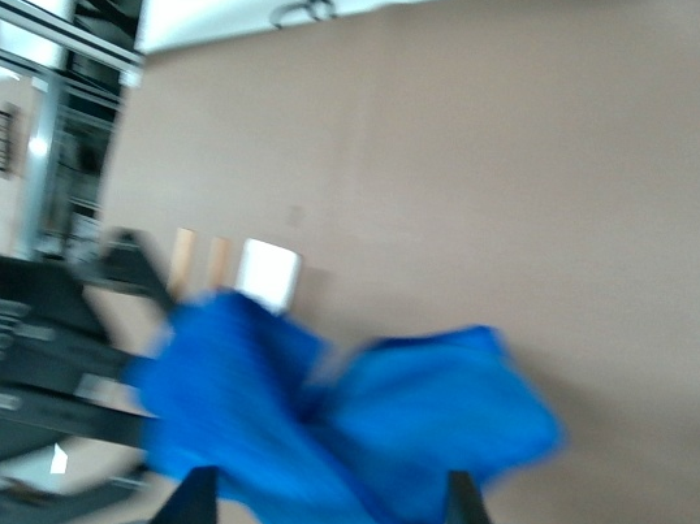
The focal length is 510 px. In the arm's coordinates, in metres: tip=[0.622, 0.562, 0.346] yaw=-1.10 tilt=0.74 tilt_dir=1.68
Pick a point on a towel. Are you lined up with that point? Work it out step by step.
Towel: pixel (338, 434)
Going straight down, the gripper lands at: (352, 484)
Error right in the image ≈ -0.022 m
Error up in the image ≈ 0.014 m
Image right, in the arm's axes = (cos(yaw), sin(yaw)) = (cos(-1.10), sin(-1.10)) = (0.454, -0.891)
Image up, in the arm's axes = (-sin(yaw), cos(yaw)) = (0.891, 0.454)
Move = error right * image right + error up * image up = -0.022 * (0.454, -0.891) + 0.014 * (0.891, 0.454) = (0.002, 0.026) m
New position = tip + move = (0.622, 0.562) + (0.002, 0.026) = (0.624, 0.588) m
Length of the move = sqrt(0.002^2 + 0.026^2) = 0.026 m
Lined up (within 0.02 m)? 0.026 >= 0.02, so no
